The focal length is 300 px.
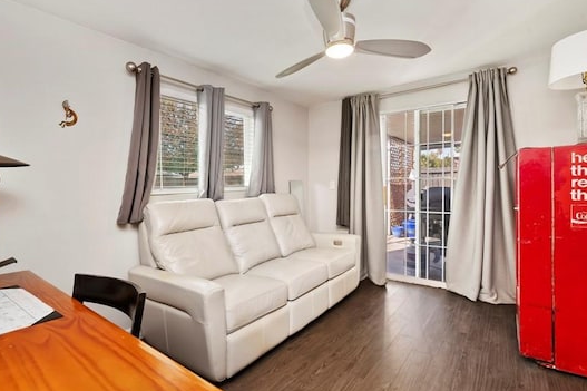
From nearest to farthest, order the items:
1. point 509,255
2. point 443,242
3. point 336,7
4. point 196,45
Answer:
point 336,7 < point 196,45 < point 509,255 < point 443,242

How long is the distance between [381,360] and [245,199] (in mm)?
1834

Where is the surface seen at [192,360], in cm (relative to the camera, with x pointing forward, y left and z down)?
(187, 62, 100)

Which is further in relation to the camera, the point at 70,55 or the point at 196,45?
the point at 196,45

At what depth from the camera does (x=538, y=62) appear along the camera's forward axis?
2814mm

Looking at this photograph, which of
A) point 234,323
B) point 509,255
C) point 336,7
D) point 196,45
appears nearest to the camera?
point 336,7

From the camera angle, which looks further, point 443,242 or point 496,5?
point 443,242

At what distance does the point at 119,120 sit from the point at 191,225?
985 mm

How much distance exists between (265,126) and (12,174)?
2.27 metres

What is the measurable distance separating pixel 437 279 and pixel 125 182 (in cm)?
341

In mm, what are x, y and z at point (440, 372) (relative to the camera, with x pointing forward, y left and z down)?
(1970, -940, 1131)

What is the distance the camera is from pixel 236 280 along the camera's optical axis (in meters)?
2.33

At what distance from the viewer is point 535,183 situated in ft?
6.62

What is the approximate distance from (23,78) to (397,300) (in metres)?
3.57

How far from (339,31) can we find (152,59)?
1697 millimetres

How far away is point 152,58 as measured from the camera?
251 centimetres

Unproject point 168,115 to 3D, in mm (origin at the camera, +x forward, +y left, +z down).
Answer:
(2704, 1127, -726)

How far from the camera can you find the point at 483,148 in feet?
9.89

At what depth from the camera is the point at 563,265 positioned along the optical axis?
6.31 ft

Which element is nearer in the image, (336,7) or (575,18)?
(336,7)

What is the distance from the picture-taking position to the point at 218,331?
1810 mm

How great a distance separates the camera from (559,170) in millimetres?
1925

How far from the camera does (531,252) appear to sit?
2033mm
